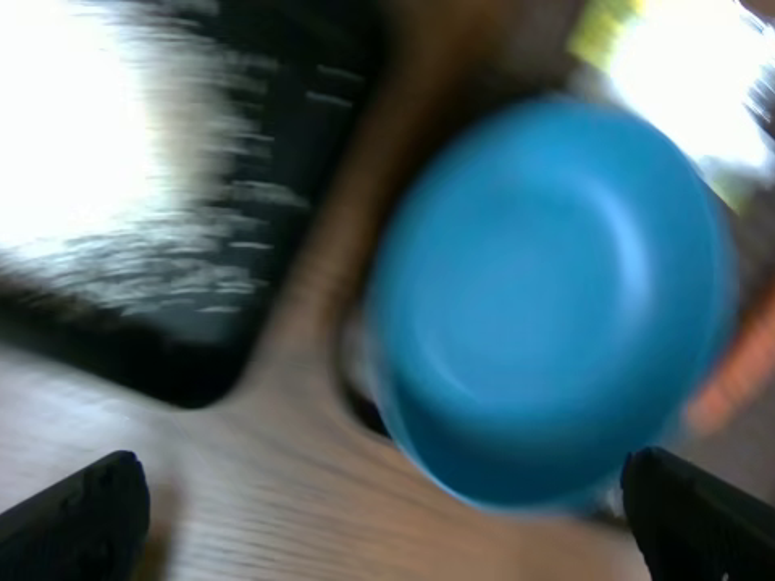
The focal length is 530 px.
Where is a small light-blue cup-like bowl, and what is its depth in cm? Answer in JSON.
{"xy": [548, 305], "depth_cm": 30.5}
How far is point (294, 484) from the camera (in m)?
0.276
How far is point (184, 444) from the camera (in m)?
0.253
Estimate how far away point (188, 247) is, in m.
0.236
